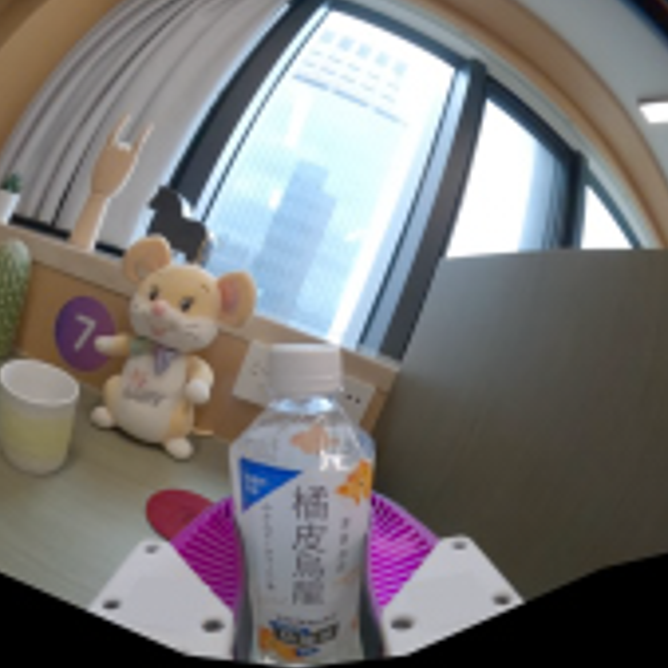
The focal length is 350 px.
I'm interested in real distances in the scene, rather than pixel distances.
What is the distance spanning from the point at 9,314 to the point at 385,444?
0.621 meters

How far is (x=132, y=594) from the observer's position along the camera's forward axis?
2.32 inches

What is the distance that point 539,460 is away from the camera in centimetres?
24.0

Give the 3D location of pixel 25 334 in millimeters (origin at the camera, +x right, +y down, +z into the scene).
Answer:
(-514, -10, 406)

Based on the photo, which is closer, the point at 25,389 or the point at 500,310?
the point at 25,389

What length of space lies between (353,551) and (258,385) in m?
0.420

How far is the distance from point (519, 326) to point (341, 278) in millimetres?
931

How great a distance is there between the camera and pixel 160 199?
51.3 cm

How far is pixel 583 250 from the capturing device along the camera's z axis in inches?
10.03

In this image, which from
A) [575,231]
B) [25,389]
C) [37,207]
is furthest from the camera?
[575,231]

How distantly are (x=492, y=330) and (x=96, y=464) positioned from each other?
0.468 metres

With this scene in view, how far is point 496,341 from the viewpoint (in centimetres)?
35.5

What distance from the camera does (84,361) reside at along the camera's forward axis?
0.441 meters

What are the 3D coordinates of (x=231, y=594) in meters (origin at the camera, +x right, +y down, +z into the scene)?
(-0.026, 0.072, 0.072)

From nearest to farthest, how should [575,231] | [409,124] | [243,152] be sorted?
1. [243,152]
2. [409,124]
3. [575,231]

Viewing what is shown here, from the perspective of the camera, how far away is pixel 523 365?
0.994ft

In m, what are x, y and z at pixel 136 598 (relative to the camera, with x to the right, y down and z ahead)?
(-0.049, 0.069, 0.058)

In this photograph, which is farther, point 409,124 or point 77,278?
point 409,124

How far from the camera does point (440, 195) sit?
111.9 centimetres

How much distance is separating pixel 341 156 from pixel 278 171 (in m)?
0.244

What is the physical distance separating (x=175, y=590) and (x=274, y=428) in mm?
61

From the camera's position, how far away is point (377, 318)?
48.05 inches

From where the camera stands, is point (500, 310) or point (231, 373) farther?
point (231, 373)
